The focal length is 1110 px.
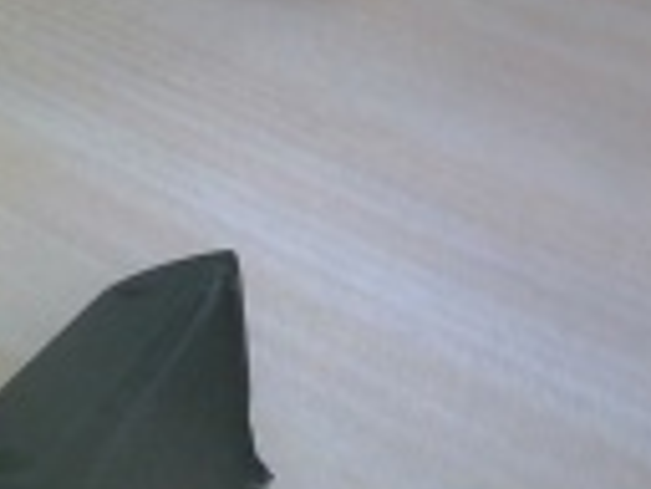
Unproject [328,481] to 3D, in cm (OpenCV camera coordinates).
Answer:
(0.1, 3.3, 15.4)

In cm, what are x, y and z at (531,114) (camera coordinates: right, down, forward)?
(3.2, -2.0, 16.9)

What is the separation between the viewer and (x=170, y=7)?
0.651 feet

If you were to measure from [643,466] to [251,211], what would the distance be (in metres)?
0.072

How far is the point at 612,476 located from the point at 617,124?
0.177 ft

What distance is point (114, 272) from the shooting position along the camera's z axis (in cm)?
17.8

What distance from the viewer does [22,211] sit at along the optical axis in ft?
0.618

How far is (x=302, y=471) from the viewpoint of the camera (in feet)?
0.511

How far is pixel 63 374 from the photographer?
0.083 meters

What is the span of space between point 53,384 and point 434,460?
8.0cm

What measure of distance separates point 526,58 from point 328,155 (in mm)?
35

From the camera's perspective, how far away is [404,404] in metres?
0.155

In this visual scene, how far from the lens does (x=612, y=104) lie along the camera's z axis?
0.166 meters

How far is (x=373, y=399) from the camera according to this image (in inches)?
6.19

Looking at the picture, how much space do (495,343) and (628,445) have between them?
24 millimetres

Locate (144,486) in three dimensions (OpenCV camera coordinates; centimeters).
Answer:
(-1.2, 1.7, 8.0)

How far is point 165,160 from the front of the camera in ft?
0.606
